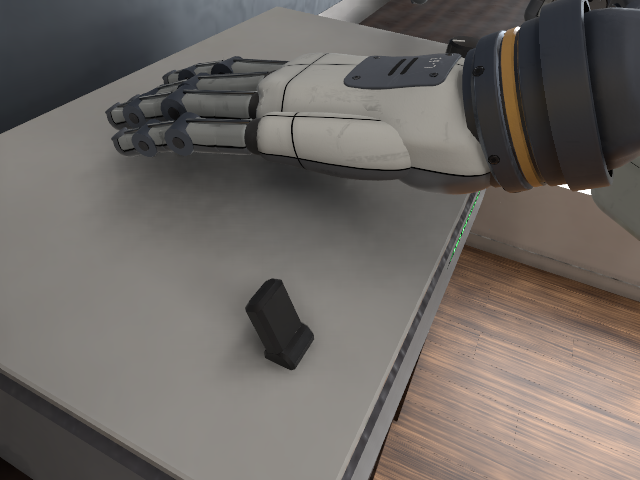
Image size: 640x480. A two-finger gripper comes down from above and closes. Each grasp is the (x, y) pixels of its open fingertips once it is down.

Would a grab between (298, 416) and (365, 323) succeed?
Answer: No

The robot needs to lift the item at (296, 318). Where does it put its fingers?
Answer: [[231, 313], [319, 351]]

